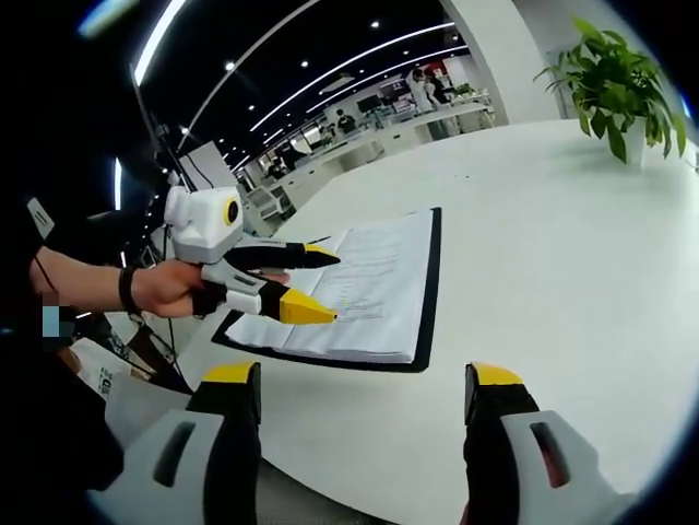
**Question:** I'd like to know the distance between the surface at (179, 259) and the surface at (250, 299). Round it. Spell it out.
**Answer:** four inches

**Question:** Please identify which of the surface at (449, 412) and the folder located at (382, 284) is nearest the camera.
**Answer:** the surface at (449, 412)

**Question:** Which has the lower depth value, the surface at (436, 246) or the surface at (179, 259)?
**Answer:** the surface at (179, 259)

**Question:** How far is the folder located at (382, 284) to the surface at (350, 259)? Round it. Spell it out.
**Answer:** four inches

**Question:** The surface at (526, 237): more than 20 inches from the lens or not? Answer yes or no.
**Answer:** no

